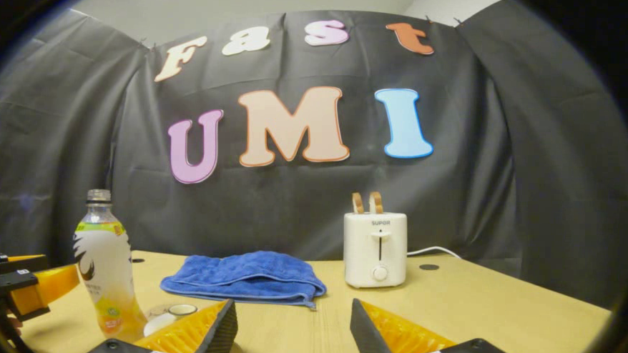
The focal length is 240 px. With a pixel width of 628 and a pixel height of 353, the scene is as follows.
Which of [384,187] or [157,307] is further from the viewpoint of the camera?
[384,187]

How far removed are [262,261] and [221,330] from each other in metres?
0.394

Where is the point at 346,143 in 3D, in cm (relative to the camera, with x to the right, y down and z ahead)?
(11.2, -13.2, 77.5)

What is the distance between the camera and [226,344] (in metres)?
0.089

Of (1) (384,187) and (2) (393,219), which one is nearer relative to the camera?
(2) (393,219)

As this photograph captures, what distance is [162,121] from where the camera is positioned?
2.937 feet

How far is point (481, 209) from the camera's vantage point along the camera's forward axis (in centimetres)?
60.9

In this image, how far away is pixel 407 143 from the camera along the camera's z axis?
72.7cm

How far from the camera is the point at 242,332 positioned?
226mm

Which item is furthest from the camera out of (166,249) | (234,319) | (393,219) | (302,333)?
(166,249)

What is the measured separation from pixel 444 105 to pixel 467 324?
0.802 meters

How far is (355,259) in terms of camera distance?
0.411 meters

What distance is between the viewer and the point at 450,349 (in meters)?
0.053

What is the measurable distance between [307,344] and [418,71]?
1.032 meters

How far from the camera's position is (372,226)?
0.410 metres

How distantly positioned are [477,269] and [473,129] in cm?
53.9

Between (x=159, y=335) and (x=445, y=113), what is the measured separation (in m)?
0.930

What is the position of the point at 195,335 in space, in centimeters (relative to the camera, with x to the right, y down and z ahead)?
(-5.9, 8.6, 7.5)

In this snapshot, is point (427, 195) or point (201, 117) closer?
point (427, 195)

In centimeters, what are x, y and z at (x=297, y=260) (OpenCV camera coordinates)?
(-3.7, 22.2, 49.9)

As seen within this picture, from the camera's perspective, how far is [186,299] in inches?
12.34

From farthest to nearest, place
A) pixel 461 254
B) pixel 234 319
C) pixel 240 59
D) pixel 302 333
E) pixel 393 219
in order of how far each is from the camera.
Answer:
1. pixel 240 59
2. pixel 461 254
3. pixel 393 219
4. pixel 302 333
5. pixel 234 319

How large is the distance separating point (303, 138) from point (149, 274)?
2.241 feet
